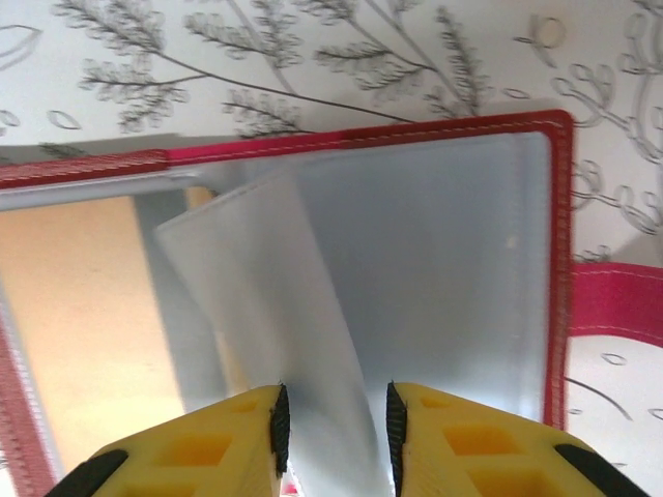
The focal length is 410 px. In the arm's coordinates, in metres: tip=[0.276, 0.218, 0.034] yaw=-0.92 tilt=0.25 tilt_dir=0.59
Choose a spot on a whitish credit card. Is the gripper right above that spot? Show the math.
Whitish credit card: pixel (269, 290)
Going straight down, the gripper lands at: (338, 379)
Offset right in the picture ≈ -0.017 m
Offset up in the picture ≈ 0.024 m
Picture right, in the arm's axes = (cos(yaw), sin(yaw)) = (cos(-0.92), sin(-0.92)) = (0.606, -0.796)
Picture up, in the arm's axes = (-sin(yaw), cos(yaw)) = (0.796, 0.606)
Move = offset right × picture right + offset up × picture up = -0.017 × (0.606, -0.796) + 0.024 × (0.796, 0.606) = (0.009, 0.028) m
New position = tip + move = (0.276, 0.218) + (0.009, 0.028) = (0.285, 0.246) m
Length of the move = √(0.009² + 0.028²) = 0.029 m
Lined up (within 0.02 m)? 0.029 ≥ 0.02, so no
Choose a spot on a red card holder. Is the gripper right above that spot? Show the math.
Red card holder: pixel (445, 259)
Going straight down, the gripper lands at: (338, 379)
Offset right in the picture ≈ 0.029 m
Offset up in the picture ≈ 0.030 m
Picture right, in the arm's axes = (cos(yaw), sin(yaw)) = (cos(-0.92), sin(-0.92)) = (0.606, -0.796)
Picture up, in the arm's axes = (-sin(yaw), cos(yaw)) = (0.796, 0.606)
Move = offset right × picture right + offset up × picture up = 0.029 × (0.606, -0.796) + 0.030 × (0.796, 0.606) = (0.041, -0.005) m
New position = tip + move = (0.276, 0.218) + (0.041, -0.005) = (0.317, 0.213) m
Length of the move = √(0.041² + (-0.005)²) = 0.041 m
Lined up (within 0.02 m)? 0.041 ≥ 0.02, so no
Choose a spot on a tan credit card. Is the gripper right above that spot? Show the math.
Tan credit card: pixel (73, 311)
Going straight down, the gripper lands at: (338, 379)
Offset right in the picture ≈ -0.065 m
Offset up in the picture ≈ 0.020 m
Picture right, in the arm's axes = (cos(yaw), sin(yaw)) = (cos(-0.92), sin(-0.92)) = (0.606, -0.796)
Picture up, in the arm's axes = (-sin(yaw), cos(yaw)) = (0.796, 0.606)
Move = offset right × picture right + offset up × picture up = -0.065 × (0.606, -0.796) + 0.020 × (0.796, 0.606) = (-0.023, 0.064) m
New position = tip + move = (0.276, 0.218) + (-0.023, 0.064) = (0.253, 0.282) m
Length of the move = √((-0.023)² + 0.064²) = 0.068 m
Lined up (within 0.02 m)? 0.068 ≥ 0.02, so no
